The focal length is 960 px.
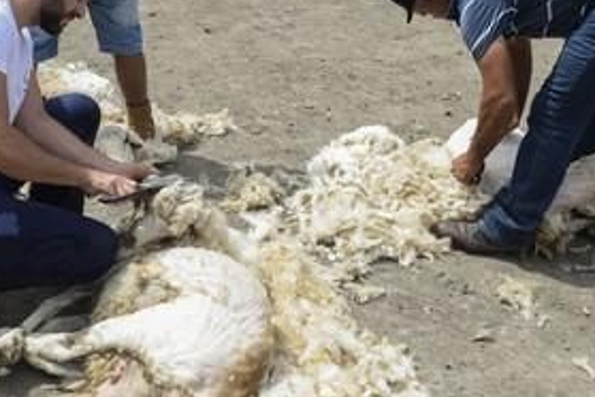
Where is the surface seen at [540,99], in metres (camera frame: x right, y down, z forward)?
(1.11, -0.46, 4.45)

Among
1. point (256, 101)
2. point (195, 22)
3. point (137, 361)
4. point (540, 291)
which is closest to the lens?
point (137, 361)

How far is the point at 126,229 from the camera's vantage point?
385 centimetres

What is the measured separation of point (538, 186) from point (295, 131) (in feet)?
6.45

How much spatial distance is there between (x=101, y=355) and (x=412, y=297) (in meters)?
1.56

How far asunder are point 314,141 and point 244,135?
44 centimetres

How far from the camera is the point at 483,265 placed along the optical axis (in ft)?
15.5

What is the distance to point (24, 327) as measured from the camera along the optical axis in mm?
3622

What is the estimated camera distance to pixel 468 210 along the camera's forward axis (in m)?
4.94

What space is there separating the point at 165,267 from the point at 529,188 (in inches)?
73.5

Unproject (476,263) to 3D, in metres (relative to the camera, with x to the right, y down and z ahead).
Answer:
(0.85, 0.30, 4.72)

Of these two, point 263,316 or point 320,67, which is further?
point 320,67

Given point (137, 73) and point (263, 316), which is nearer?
point (263, 316)

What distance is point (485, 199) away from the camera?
501 cm

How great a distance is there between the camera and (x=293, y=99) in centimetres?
662

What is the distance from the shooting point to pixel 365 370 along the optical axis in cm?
368

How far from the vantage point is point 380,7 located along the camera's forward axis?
353 inches

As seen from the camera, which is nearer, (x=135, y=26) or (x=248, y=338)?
(x=248, y=338)

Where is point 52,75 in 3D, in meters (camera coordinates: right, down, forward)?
(-1.60, -0.80, 6.17)

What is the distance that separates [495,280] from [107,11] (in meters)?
2.41

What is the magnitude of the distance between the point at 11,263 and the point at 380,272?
180 cm

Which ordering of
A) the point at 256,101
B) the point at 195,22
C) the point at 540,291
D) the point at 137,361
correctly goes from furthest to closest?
the point at 195,22 > the point at 256,101 > the point at 540,291 > the point at 137,361

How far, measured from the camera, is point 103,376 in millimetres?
3427
